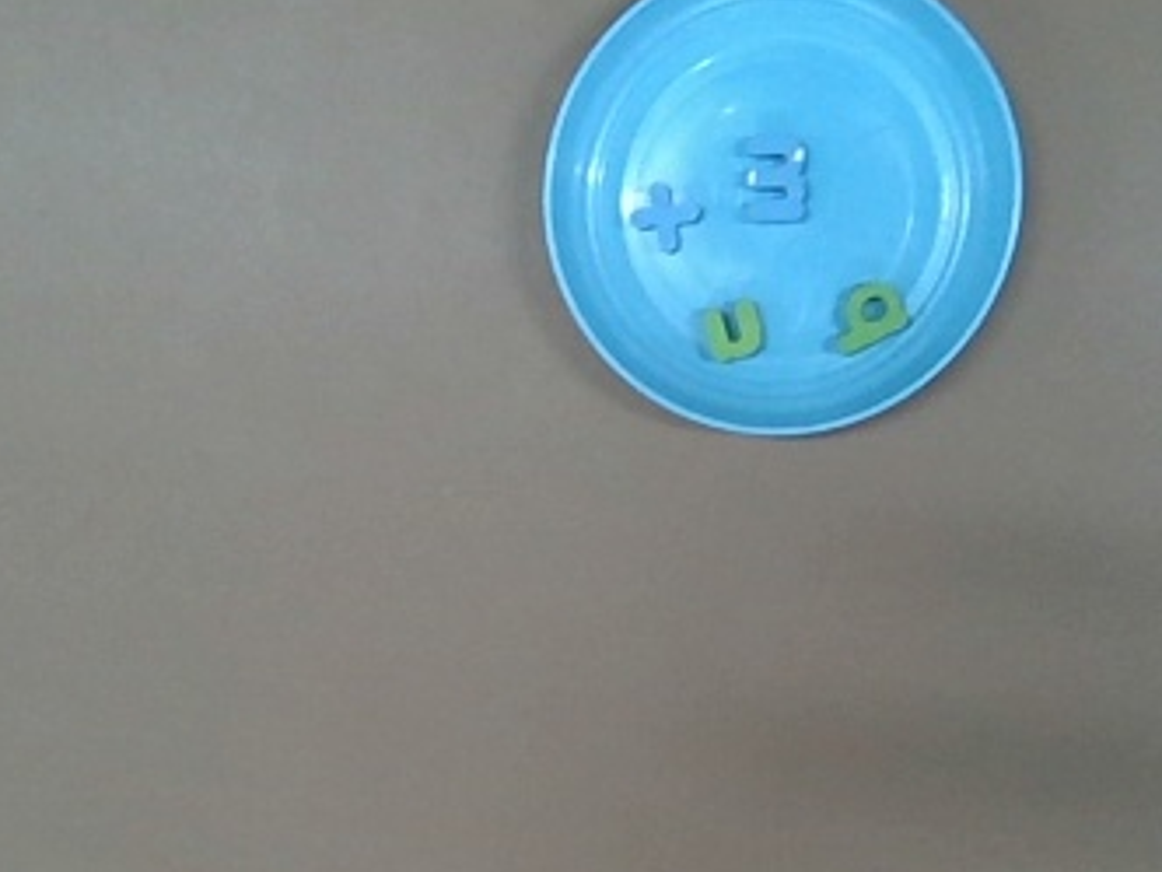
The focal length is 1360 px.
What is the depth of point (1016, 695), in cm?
62.5
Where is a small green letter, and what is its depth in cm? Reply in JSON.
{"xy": [873, 309], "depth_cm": 59.0}
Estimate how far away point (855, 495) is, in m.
0.613
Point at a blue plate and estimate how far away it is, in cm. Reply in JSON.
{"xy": [789, 169], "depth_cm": 58.2}
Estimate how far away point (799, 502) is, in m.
0.615
